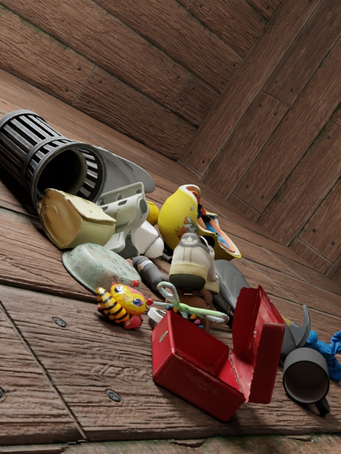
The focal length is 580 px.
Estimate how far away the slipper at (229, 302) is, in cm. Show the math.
Edge pixels: (214, 265), (295, 347)
Real span parallel to the image plane ≈ 24.1 cm
Apparent span = √((295 − 214)² + (347 − 265)²) = 115 px
Depth = focal length × real span ÷ apparent span = 580 × 24.1 ÷ 115 = 121.5 cm
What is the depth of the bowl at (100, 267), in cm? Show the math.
Edge pixels: (66, 269), (132, 265)
Real span parallel to the image plane ≈ 11.3 cm
Apparent span = √((132 − 66)² + (269 − 265)²) = 66 px
Depth = focal length × real span ÷ apparent span = 580 × 11.3 ÷ 66 = 99.3 cm
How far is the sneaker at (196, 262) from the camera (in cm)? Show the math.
Edge pixels: (191, 232), (191, 292)
Real span parallel to the image plane ≈ 11.6 cm
Apparent span = 292 − 232 = 60 px
Depth = focal length × real span ÷ apparent span = 580 × 11.6 ÷ 60 = 112.1 cm
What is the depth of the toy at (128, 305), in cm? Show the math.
Edge pixels: (95, 291), (142, 319)
Real span parallel to the image plane ≈ 8.4 cm
Apparent span = √((142 − 95)² + (319 − 291)²) = 55 px
Depth = focal length × real span ÷ apparent span = 580 × 8.4 ÷ 55 = 88.6 cm
